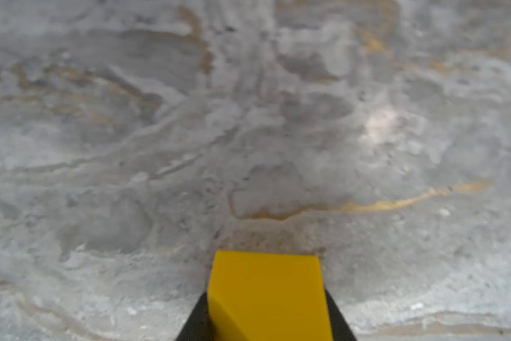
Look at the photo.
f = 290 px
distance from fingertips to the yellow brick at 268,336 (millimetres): 25
